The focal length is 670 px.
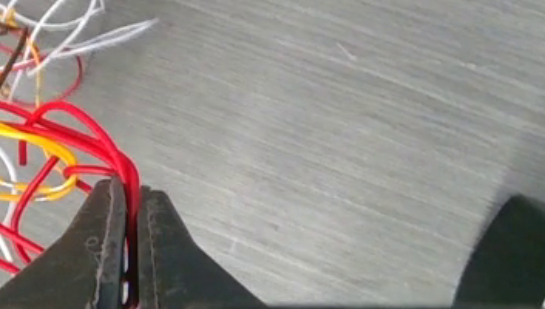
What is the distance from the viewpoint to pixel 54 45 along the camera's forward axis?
347 mm

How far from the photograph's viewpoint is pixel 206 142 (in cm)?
35.2

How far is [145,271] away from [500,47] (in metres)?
0.290

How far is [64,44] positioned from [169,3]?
6.1 cm

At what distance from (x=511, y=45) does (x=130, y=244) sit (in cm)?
28.2

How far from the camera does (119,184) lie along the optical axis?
13.6 centimetres

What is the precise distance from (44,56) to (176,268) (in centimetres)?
28.1

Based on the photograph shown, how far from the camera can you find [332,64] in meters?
0.347

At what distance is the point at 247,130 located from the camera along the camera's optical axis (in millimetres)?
351

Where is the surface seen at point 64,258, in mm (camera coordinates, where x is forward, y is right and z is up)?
(94, -30, -15)

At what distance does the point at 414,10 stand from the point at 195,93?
116mm

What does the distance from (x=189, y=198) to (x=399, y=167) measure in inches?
4.24

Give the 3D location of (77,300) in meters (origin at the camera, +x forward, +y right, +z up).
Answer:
(0.080, -0.024, -0.018)

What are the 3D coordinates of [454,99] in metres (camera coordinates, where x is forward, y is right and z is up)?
(0.349, 0.087, 0.027)

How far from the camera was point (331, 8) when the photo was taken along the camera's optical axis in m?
0.344

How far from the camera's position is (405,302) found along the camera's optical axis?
36.0 cm

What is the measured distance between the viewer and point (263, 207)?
1.166ft

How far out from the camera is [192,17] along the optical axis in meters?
0.345
